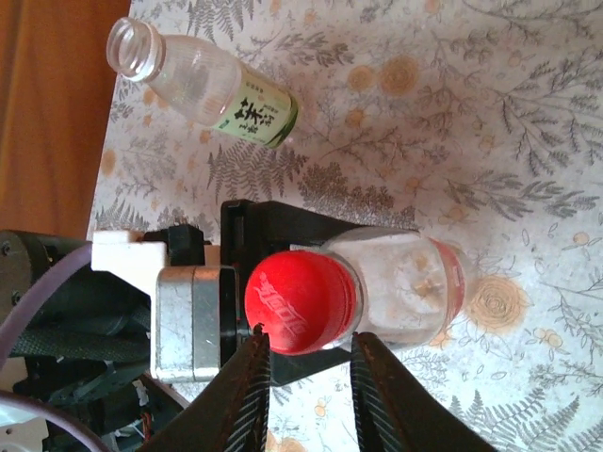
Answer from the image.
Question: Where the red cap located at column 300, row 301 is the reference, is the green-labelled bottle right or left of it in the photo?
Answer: left

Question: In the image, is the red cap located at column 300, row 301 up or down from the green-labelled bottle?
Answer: down

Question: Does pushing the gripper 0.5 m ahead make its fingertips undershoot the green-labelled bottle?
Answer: no

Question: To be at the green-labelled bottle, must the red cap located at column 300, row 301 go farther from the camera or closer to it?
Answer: farther

